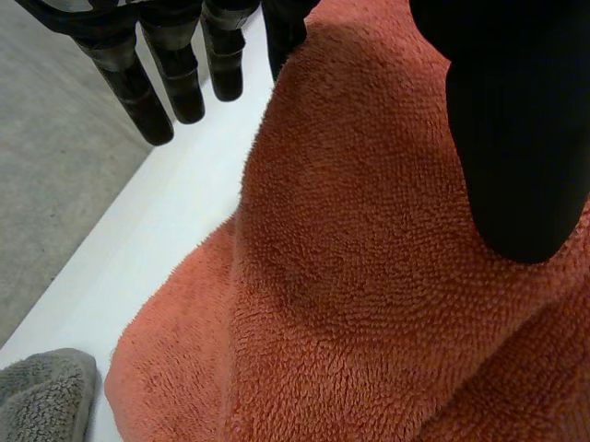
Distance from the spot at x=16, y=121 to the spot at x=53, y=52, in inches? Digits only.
3.9
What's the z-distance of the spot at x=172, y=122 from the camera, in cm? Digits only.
55.1
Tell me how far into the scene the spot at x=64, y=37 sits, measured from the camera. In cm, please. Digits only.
46.4
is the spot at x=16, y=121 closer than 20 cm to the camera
No
